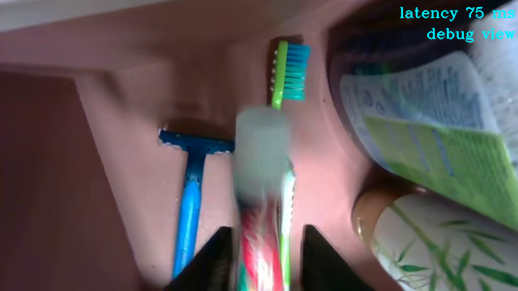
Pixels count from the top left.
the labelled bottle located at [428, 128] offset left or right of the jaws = right 0.057 m
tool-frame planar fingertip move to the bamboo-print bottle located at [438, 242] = right 0.075 m, down 0.012 m
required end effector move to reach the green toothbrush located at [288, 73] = right 0.016 m, up 0.045 m, forward 0.073 m
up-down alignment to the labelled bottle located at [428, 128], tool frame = up 0.039 m
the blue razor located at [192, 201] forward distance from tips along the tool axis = 0.047 m
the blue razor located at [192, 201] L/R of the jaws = left
